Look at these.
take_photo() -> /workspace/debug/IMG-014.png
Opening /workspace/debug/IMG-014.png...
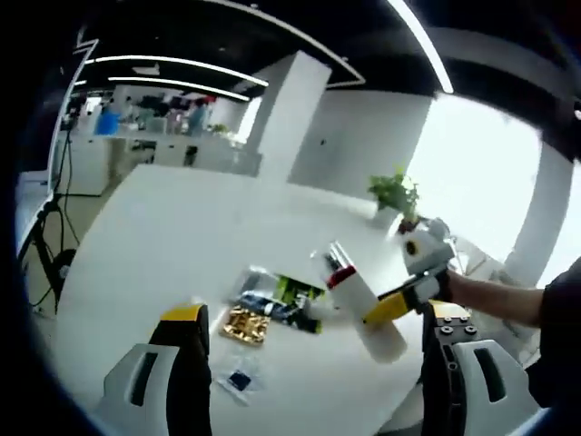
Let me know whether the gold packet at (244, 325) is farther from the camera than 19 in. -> nope
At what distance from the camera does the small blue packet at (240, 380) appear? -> 6.3 in
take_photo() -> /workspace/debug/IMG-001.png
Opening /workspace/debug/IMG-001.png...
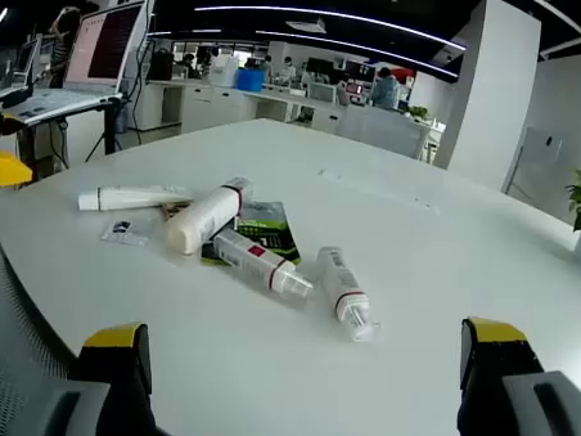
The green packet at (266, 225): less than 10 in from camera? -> nope
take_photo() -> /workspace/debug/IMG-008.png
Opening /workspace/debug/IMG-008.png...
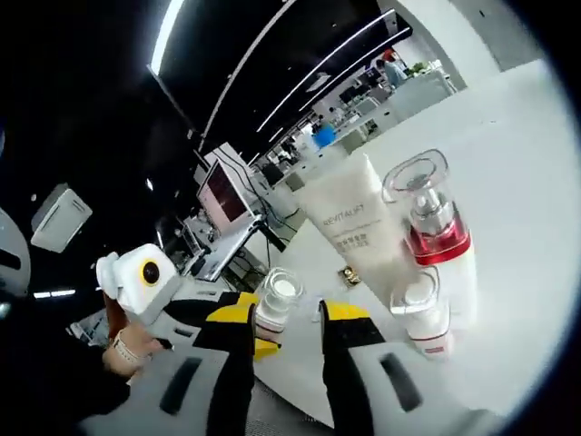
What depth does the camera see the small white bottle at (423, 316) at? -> 2.7 in
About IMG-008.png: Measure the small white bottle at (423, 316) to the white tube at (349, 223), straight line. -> 2.7 in
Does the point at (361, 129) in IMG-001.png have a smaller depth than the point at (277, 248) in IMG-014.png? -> nope
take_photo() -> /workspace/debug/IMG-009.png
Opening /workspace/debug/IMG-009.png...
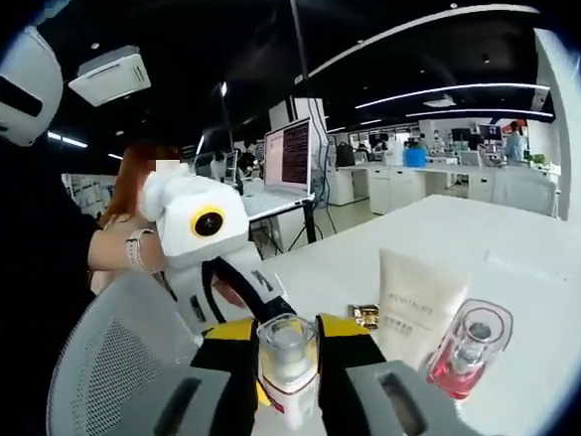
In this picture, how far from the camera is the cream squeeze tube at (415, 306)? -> 3.8 in
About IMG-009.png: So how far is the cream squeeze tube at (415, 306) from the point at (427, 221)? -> 25.9 in
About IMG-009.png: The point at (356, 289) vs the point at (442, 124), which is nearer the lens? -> the point at (356, 289)
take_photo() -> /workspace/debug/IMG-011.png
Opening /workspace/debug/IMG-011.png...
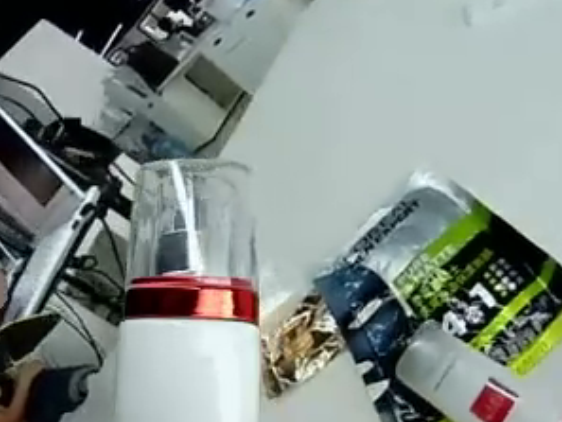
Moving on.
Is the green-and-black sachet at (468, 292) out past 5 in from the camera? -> yep
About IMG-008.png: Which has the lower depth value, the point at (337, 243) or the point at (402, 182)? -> the point at (402, 182)
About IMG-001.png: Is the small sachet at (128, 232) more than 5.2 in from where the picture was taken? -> yep
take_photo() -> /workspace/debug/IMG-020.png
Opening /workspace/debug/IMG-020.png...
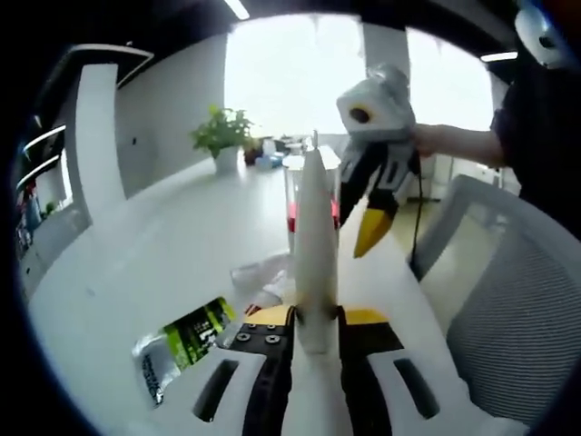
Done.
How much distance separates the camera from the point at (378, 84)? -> 5.5 in
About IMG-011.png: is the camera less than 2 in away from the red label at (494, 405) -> nope
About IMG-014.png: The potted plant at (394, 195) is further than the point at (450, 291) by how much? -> 32.0 in
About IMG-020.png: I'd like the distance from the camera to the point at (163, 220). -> 16.9 in
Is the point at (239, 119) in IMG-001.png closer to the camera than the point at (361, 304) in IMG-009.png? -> nope
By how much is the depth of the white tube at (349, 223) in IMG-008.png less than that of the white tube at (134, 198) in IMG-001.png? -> 9.3 in
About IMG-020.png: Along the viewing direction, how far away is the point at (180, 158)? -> 79.7 in
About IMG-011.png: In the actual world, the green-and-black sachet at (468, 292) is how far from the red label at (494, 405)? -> 3.0 in
